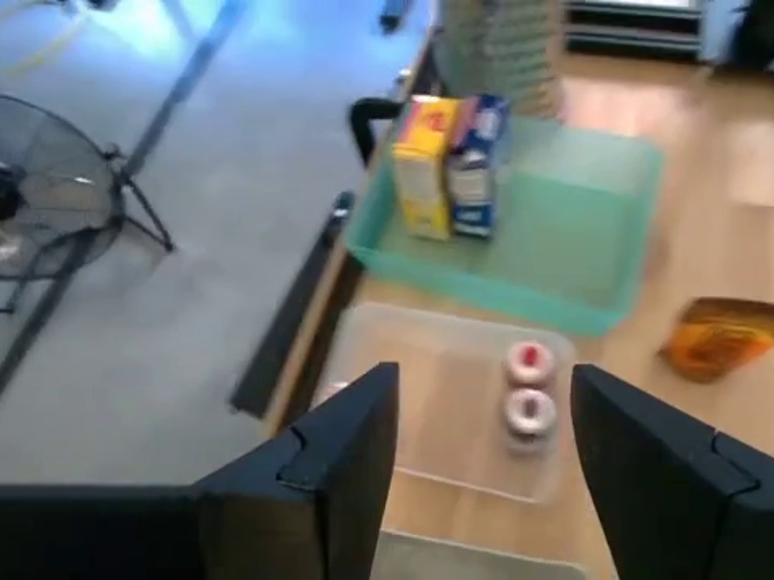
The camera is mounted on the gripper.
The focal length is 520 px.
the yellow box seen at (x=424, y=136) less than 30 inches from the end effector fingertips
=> yes
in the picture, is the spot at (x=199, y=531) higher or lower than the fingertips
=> lower
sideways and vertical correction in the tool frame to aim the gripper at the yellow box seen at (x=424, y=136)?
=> left by 0.8 inches and up by 1.3 inches
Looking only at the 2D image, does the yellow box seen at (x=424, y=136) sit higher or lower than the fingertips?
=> higher
